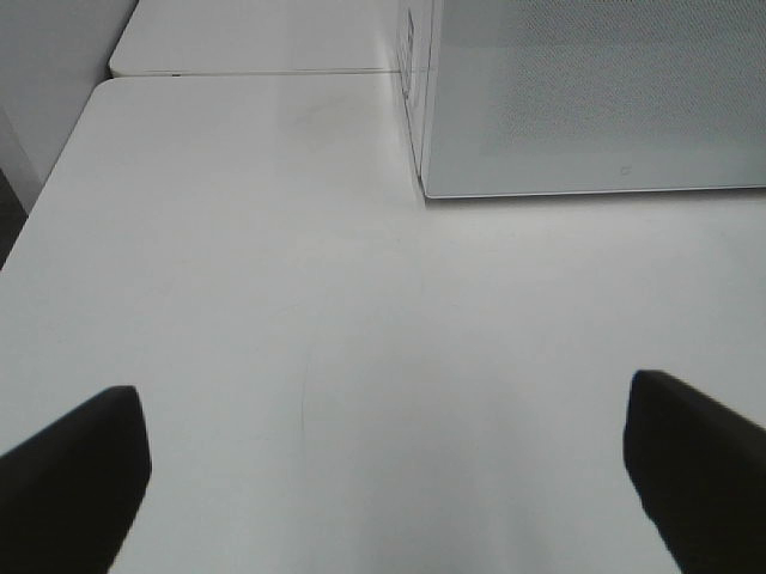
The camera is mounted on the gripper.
how far is the hand from the microwave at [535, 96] at the finger tips

Around 40.2cm

